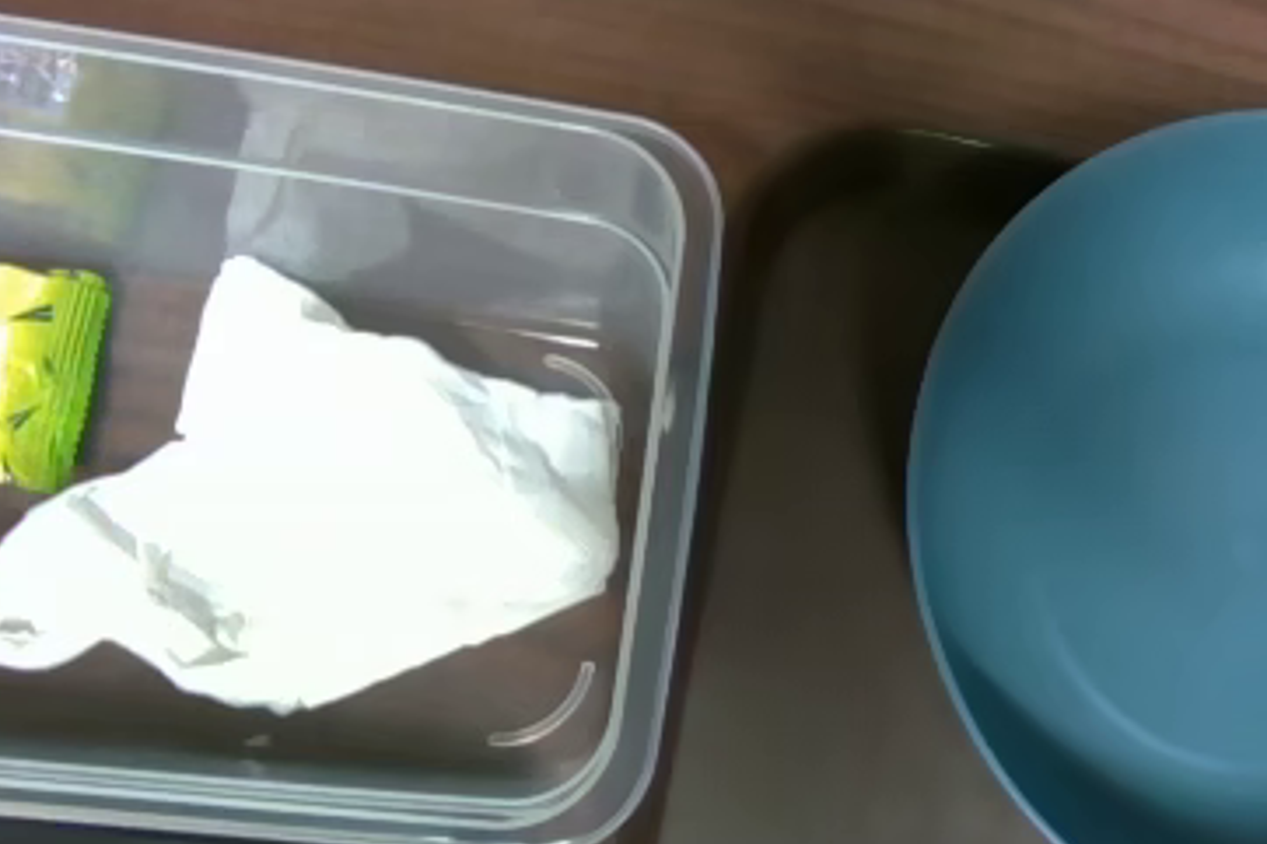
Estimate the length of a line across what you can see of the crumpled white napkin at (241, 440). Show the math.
Actual span: about 10.2 cm
Endpoints: (208, 696), (265, 266)
Span in pixels = sqrt((265 - 208)^2 + (696 - 266)^2) = 434 px
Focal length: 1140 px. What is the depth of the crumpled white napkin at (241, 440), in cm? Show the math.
Distance from the camera = focal length * actual span / span in pixels = 1140 * 10.2 / 434 = 26.8 cm
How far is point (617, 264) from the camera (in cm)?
25.0
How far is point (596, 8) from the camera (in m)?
0.316
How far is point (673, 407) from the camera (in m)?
0.225
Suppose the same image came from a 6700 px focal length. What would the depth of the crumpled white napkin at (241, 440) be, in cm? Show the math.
Distance from the camera = focal length * actual span / span in pixels = 6700 * 10.2 / 434 = 157.5 cm
